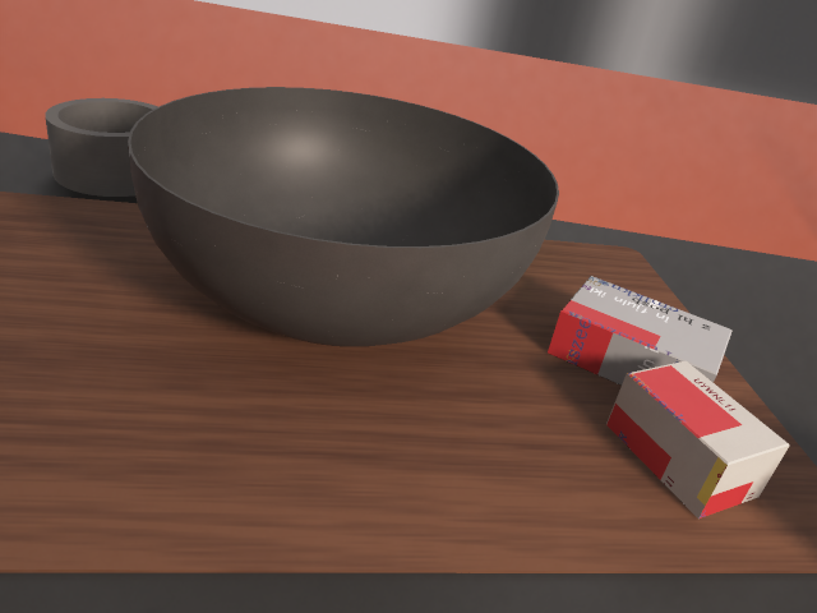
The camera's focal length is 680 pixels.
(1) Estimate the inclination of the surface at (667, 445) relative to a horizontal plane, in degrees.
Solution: 90°
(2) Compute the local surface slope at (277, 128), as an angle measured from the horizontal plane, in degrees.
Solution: 78°
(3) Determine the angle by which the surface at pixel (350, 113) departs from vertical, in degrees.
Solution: 5°
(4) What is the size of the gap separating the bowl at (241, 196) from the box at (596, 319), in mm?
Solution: 37mm
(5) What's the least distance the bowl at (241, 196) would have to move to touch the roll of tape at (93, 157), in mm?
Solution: 90mm
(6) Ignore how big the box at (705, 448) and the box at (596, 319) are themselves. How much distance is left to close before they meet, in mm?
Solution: 6mm
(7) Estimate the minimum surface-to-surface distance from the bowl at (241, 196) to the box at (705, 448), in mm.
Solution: 75mm
